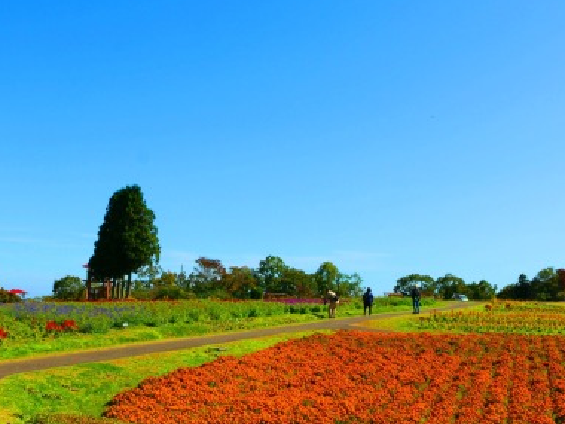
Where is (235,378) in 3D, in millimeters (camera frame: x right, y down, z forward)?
(-1364, 4829, 16441)

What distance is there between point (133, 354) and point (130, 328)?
8.48 meters

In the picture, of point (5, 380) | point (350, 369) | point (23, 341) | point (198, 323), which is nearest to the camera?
point (5, 380)

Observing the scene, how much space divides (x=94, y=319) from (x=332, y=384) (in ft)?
51.9

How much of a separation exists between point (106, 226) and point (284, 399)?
47569 mm

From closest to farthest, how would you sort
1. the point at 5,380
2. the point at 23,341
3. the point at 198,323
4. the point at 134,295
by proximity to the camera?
the point at 5,380 → the point at 23,341 → the point at 198,323 → the point at 134,295

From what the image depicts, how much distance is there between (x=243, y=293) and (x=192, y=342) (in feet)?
128

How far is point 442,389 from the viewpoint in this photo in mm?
16605

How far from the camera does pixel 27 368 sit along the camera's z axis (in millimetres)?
16820

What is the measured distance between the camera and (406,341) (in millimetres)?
26282

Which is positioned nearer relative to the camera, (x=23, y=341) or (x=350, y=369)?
(x=350, y=369)

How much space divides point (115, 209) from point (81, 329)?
110 ft

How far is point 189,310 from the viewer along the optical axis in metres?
35.1

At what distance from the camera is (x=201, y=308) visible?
36.4 metres

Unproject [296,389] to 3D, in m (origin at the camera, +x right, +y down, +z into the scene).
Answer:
(0.37, 4.85, 15.68)

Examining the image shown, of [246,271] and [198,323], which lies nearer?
[198,323]

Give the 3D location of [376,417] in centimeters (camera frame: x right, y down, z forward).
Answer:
(213, 468, 1322)

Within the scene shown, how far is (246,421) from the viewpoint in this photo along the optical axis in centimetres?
1227

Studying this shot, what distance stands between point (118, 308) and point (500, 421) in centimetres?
2454

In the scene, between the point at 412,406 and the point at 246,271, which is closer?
the point at 412,406

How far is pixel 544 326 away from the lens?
3802 cm

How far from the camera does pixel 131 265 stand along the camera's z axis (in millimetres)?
56915

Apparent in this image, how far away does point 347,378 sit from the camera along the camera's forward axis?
17334mm
